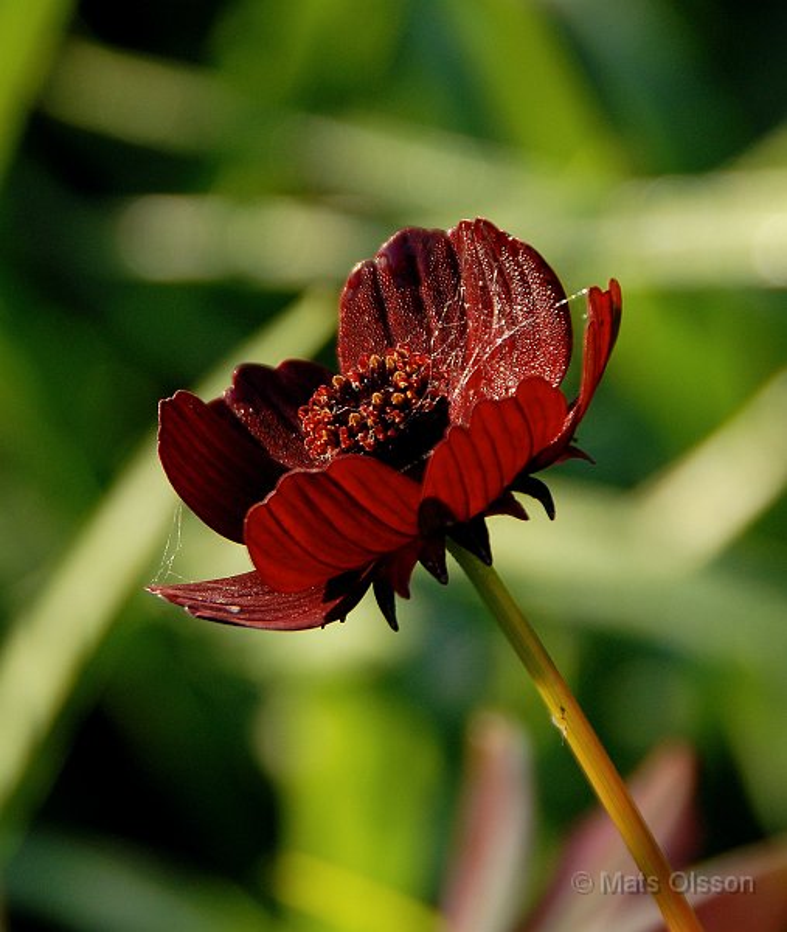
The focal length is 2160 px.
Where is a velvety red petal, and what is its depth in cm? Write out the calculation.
Location: (506, 316)
Endpoints: (500, 230), (511, 393)
Apparent span = sqrt((511 - 500)**2 + (393 - 230)**2) = 163 px
Physical span ~ 1.3 cm
Distance from the camera = focal length * physical span / apparent span = 2160 * 1.3 / 163 = 17.2 cm
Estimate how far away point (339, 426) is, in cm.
17.6
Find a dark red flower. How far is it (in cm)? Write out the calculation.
Location: (385, 429)
Endpoints: (176, 601), (613, 285)
Apparent span = sqrt((613 - 176)**2 + (601 - 285)**2) = 539 px
Physical span ~ 4.1 cm
Distance from the camera = focal length * physical span / apparent span = 2160 * 4.1 / 539 = 16.4 cm
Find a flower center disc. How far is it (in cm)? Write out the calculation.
Location: (379, 410)
Endpoints: (303, 431), (444, 390)
Apparent span = sqrt((444 - 303)**2 + (431 - 390)**2) = 147 px
Physical span ~ 1.2 cm
Distance from the camera = focal length * physical span / apparent span = 2160 * 1.2 / 147 = 17.6 cm
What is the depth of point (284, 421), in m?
0.179
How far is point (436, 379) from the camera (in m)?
0.179
